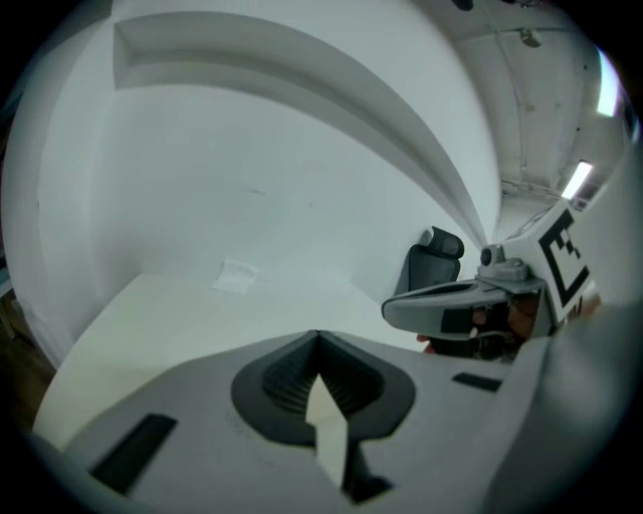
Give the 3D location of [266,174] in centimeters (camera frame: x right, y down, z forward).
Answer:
(-15.8, -24.0, 39.2)

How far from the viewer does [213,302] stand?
0.321 metres

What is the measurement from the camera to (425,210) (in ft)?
2.597

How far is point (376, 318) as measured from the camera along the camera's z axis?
43.0cm

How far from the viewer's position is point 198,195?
12.90 inches

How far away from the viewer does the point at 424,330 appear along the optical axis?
3.88 inches

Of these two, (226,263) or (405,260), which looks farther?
(405,260)

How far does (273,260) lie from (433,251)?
0.920 meters

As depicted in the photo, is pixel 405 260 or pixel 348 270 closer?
pixel 348 270

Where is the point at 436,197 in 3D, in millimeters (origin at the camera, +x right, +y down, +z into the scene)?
(752, -391, 814)

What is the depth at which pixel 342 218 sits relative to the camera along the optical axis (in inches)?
21.79

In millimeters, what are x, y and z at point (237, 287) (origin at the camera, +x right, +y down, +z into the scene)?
(-247, 91, 410)

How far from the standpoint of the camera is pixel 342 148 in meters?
0.457

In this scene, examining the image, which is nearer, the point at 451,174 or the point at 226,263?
the point at 226,263

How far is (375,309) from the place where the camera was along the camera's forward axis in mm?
480

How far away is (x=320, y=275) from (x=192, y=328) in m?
0.450

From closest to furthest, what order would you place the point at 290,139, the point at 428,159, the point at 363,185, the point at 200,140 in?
1. the point at 200,140
2. the point at 290,139
3. the point at 363,185
4. the point at 428,159

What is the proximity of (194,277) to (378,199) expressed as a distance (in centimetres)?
73.6

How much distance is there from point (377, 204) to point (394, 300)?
22.71 inches

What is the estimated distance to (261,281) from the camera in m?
0.484

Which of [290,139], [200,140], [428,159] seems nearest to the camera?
[200,140]

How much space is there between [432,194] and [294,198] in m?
0.867

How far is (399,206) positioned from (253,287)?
0.721m
